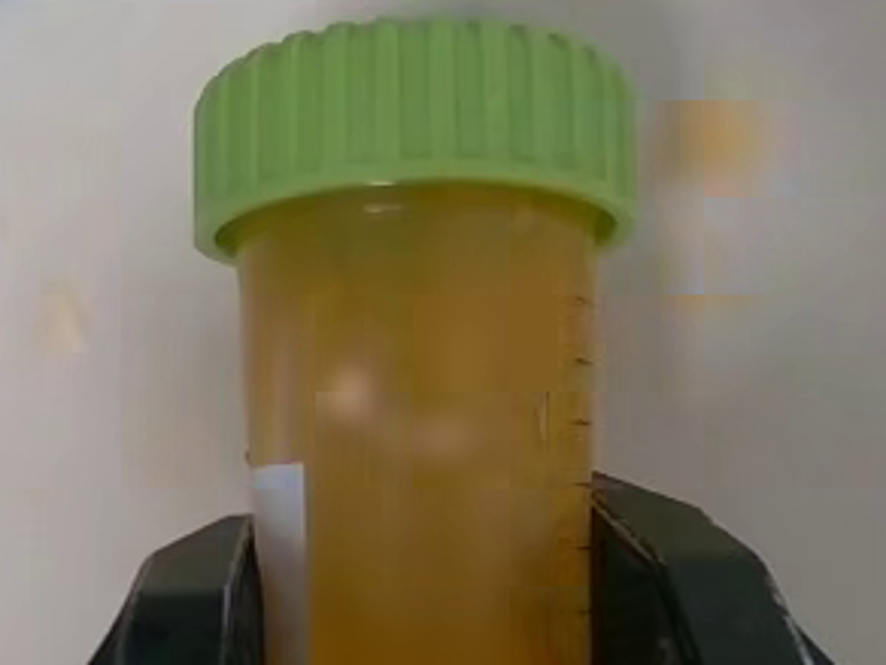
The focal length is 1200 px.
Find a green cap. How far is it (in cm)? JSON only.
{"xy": [380, 104], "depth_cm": 8.1}
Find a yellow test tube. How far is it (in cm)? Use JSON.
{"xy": [414, 183], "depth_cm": 8.1}
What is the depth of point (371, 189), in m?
0.082
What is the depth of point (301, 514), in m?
0.085
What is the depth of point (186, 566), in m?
0.084
